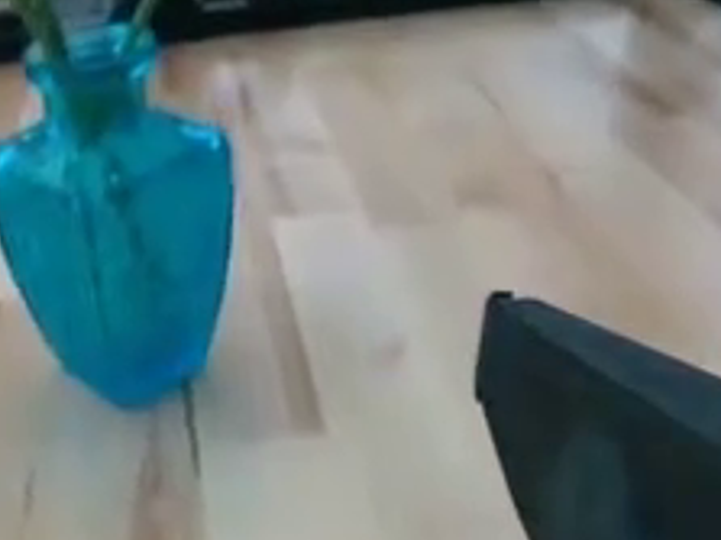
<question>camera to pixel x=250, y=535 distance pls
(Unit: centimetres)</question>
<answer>Estimated at 33 centimetres.</answer>
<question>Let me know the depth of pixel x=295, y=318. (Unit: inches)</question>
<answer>Roughly 17 inches from the viewpoint.</answer>
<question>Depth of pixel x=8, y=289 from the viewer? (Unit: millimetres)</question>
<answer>That's 446 millimetres.</answer>
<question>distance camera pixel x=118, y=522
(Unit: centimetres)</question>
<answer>Depth: 33 centimetres.</answer>
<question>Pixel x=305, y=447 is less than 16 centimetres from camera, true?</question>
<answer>no</answer>
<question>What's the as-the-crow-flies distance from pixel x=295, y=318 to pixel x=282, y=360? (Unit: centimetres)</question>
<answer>Best guess: 3 centimetres.</answer>
